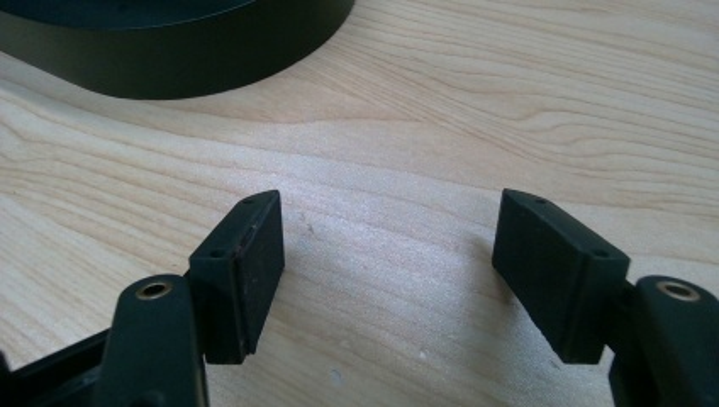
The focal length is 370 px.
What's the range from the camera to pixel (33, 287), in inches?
4.0in
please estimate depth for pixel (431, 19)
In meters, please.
0.156m
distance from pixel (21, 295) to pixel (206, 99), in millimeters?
82mm
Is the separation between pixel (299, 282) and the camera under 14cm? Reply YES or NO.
YES
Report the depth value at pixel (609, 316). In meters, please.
0.065m
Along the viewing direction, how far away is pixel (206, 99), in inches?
5.4in
